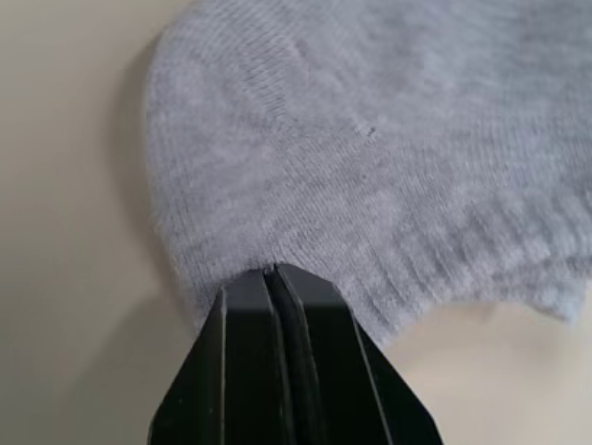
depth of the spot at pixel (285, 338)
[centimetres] Approximately 7.3 cm
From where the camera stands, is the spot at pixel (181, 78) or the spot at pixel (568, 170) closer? The spot at pixel (181, 78)
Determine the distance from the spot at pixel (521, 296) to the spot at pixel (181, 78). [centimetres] Approximately 7.8 cm
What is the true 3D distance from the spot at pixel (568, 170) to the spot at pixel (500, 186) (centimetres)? Approximately 1.5 cm
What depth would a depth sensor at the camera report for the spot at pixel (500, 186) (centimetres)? Approximately 11.9 cm
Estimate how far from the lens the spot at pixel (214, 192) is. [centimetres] Approximately 9.8 cm
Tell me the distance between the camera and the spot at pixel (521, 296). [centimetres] Approximately 11.6 cm
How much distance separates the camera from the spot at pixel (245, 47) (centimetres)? Approximately 10.7 cm
